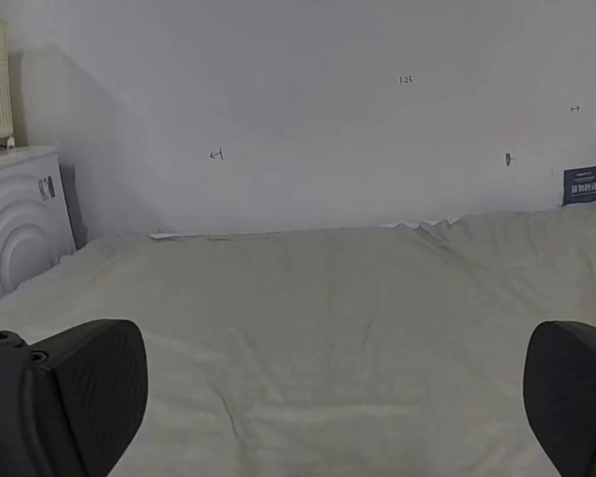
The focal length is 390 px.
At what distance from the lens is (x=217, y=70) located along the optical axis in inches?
46.64

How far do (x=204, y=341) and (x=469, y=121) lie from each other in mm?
1001

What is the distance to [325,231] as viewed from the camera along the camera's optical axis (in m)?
1.187

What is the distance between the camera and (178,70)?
1.202 m

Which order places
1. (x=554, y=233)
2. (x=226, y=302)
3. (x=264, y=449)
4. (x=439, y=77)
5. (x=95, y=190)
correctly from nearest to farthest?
(x=264, y=449) < (x=226, y=302) < (x=554, y=233) < (x=439, y=77) < (x=95, y=190)

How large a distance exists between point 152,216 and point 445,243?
1.013m

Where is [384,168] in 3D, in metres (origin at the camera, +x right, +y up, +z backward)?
(0.276, 0.219, -1.217)

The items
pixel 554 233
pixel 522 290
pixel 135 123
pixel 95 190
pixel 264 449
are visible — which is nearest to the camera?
pixel 264 449

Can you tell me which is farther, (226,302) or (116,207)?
(116,207)

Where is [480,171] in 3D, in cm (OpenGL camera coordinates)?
(59.8, 20.0, -118.1)

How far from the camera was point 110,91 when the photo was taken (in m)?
1.262

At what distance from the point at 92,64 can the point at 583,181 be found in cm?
185.6

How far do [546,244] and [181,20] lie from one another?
131.4cm

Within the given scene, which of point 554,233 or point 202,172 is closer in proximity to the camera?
point 554,233

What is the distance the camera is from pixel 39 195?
45.32 inches

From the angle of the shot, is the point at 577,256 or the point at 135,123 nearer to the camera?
the point at 577,256

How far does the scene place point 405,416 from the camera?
498mm

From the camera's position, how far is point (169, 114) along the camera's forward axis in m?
1.260

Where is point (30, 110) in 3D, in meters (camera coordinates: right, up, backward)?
(-1.134, 0.459, -1.341)

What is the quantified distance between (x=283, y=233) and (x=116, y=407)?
1.127 m

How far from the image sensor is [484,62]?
105.7 centimetres

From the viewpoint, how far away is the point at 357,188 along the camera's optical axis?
1251 mm

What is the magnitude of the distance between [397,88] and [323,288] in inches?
26.65
